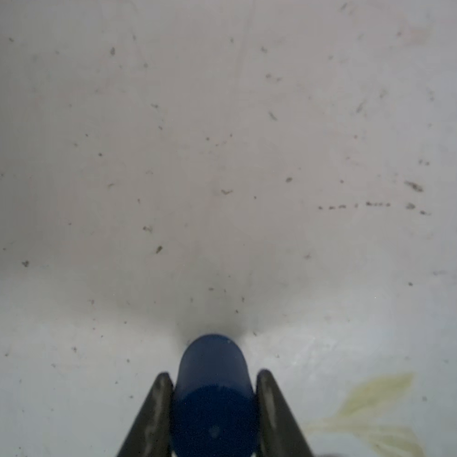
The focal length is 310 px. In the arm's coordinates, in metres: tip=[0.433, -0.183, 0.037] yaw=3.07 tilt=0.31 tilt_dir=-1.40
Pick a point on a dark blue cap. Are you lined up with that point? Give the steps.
Dark blue cap: pixel (212, 405)
Going straight down, the gripper lands at: (213, 389)
Offset right in the picture: about 0.001 m
Offset up in the picture: about 0.008 m (as if seen from straight overhead; perspective puts the point's pixel below the landing spot)
Picture right, in the arm's axes = (cos(yaw), sin(yaw)) = (cos(3.07), sin(3.07)) = (-0.997, 0.072)
Picture up, in the arm's axes = (-sin(yaw), cos(yaw)) = (-0.072, -0.997)
Move = offset right * picture right + offset up * picture up = 0.001 * (-0.997, 0.072) + 0.008 * (-0.072, -0.997) = (-0.002, -0.008) m
Goal = tip + move = (0.433, -0.183) + (-0.002, -0.008) = (0.431, -0.191) m
Length of the move = sqrt((-0.002)^2 + (-0.008)^2) = 0.008 m
Lined up (within 0.02 m)? 0.008 < 0.02, so yes
